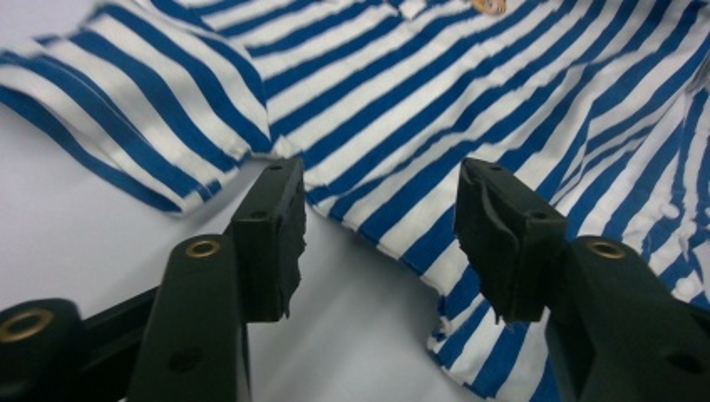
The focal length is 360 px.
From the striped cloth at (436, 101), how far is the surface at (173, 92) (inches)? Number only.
5.0
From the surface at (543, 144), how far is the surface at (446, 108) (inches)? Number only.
2.3
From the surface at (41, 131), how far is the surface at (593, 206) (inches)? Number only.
10.0
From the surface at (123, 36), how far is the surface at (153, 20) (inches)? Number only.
0.6
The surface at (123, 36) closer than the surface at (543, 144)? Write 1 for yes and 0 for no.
1
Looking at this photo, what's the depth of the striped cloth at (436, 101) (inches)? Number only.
7.7
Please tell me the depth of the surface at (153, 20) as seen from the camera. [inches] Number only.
5.9
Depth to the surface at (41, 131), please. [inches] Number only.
5.3
